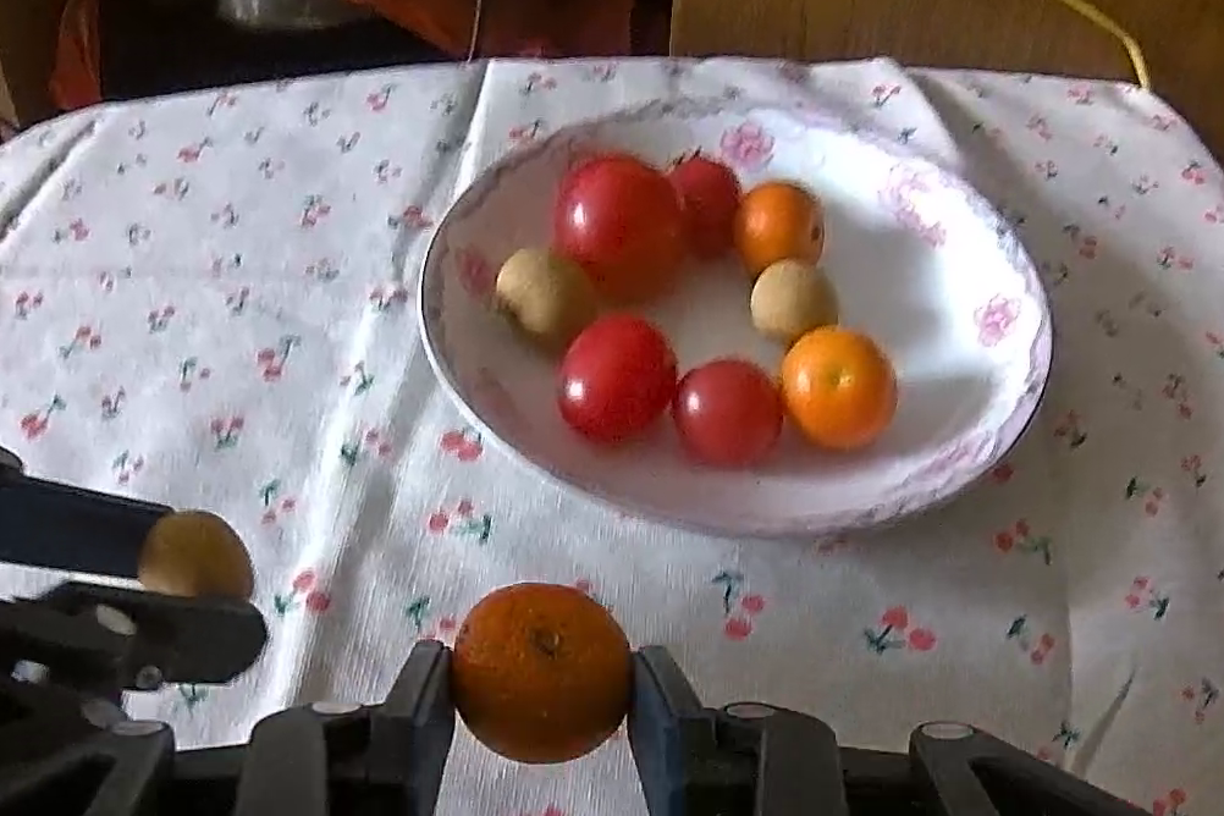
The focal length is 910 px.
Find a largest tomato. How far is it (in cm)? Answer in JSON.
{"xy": [619, 210], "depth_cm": 25.5}
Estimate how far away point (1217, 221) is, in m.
0.29
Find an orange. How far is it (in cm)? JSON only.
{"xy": [836, 381], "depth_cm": 21.6}
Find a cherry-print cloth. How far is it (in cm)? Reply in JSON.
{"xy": [1183, 601], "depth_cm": 19.5}
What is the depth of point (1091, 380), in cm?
24.2
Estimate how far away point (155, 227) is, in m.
0.34
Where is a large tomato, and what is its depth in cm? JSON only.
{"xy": [619, 370], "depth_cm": 22.9}
